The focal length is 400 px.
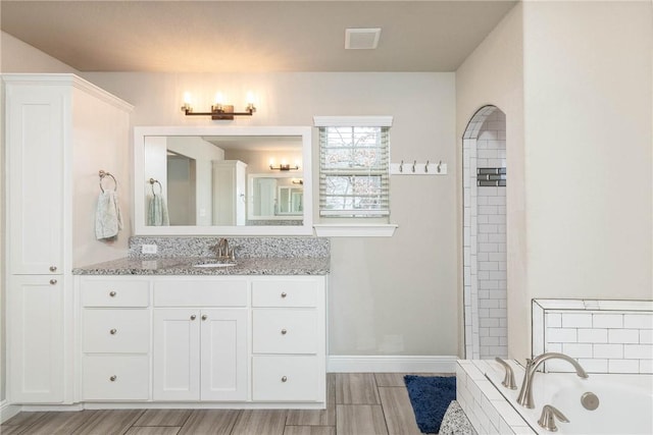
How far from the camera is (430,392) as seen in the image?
280cm

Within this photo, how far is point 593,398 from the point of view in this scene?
1.84 metres

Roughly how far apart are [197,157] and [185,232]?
0.61 m

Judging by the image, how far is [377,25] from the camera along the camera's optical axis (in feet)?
7.93

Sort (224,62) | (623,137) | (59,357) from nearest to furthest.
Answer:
1. (623,137)
2. (59,357)
3. (224,62)

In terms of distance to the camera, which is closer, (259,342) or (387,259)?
(259,342)

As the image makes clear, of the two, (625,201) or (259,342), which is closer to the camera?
(625,201)

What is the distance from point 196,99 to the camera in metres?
3.22

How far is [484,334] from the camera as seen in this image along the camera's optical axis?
333 centimetres

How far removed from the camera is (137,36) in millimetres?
2555

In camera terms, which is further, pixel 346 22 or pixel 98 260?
pixel 98 260

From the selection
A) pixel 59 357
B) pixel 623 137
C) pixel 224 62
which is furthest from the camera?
pixel 224 62

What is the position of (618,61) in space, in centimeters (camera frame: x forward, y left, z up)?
(205, -149, 79)

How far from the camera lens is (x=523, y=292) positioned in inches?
83.4

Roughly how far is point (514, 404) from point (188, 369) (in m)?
1.87

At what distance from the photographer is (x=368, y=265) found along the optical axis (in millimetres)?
3236

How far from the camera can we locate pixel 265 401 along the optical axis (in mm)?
2527

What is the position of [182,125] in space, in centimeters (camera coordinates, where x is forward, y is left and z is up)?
(323, 116, 74)

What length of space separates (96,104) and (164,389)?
1955mm

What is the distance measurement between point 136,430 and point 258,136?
215cm

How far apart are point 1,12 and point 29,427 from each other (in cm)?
239

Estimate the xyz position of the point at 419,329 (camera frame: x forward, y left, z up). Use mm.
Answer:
(3236, -750, -902)

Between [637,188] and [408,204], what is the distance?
4.95 ft
